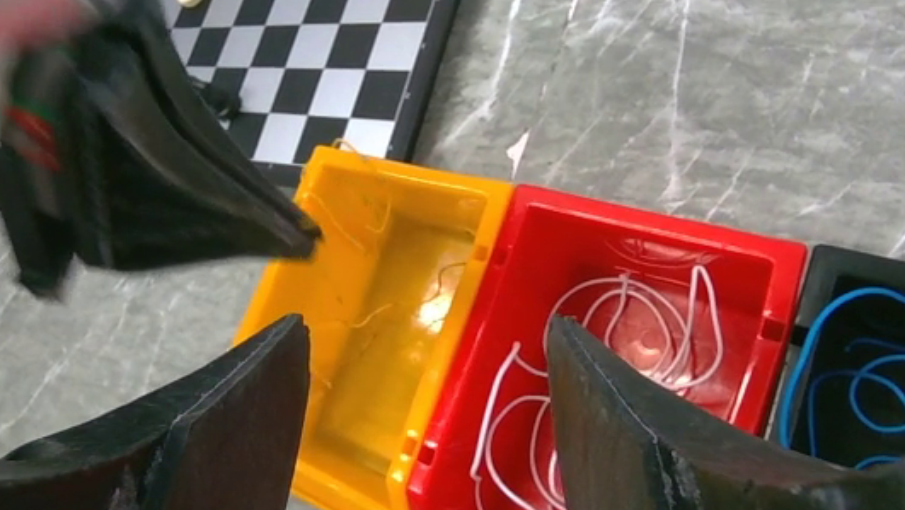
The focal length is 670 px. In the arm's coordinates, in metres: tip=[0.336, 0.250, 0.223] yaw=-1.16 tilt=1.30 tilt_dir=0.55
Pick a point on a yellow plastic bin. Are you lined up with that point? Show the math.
Yellow plastic bin: pixel (387, 287)
Going straight down, the gripper lands at: (637, 435)
Error right in the picture ≈ -0.138 m
Error up in the picture ≈ 0.093 m
Picture right, in the arm's axes = (cos(yaw), sin(yaw)) = (cos(-1.16), sin(-1.16)) = (0.399, -0.917)
Picture up, in the arm's axes = (-sin(yaw), cos(yaw)) = (0.917, 0.399)
Move = error right × picture right + error up × picture up = -0.138 × (0.399, -0.917) + 0.093 × (0.917, 0.399) = (0.030, 0.164) m
Target = tip + move = (0.336, 0.250) + (0.030, 0.164) = (0.366, 0.414) m
Distance to move = √(0.030² + 0.164²) = 0.167 m
Lined up (within 0.02 m)? 0.167 ≥ 0.02, so no
